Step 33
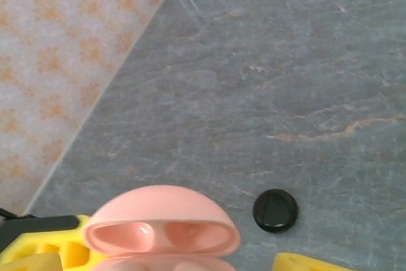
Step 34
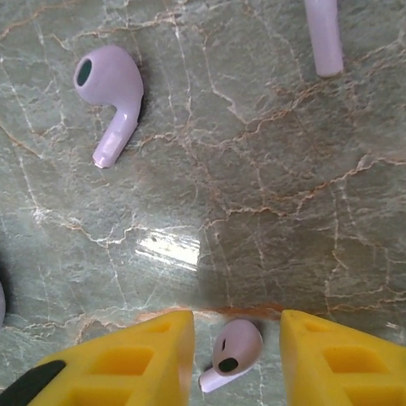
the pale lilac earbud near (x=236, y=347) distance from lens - 9 centimeters
